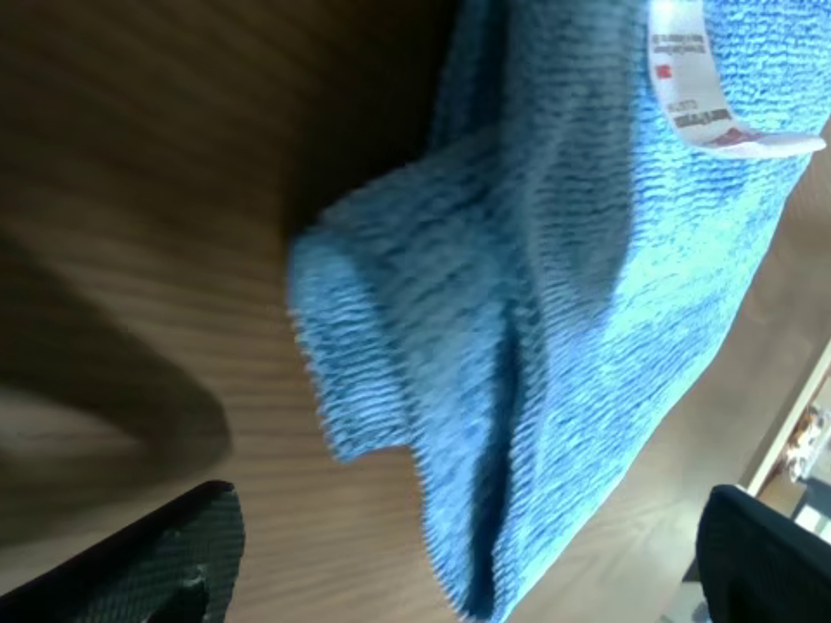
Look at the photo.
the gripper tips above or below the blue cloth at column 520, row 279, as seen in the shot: below
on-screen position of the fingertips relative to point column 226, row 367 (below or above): below
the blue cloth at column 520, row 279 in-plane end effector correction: right 1.0 cm and up 3.7 cm
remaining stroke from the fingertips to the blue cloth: 1.3 cm
